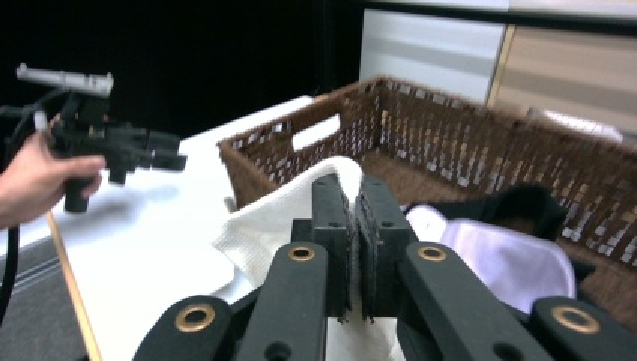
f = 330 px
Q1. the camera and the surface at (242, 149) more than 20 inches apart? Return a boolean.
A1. false

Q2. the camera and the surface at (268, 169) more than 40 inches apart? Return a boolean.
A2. false

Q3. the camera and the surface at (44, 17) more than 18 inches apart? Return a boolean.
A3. true

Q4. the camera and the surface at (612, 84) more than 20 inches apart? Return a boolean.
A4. true

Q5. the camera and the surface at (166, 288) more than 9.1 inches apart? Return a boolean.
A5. true

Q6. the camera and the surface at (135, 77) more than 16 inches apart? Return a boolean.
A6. true

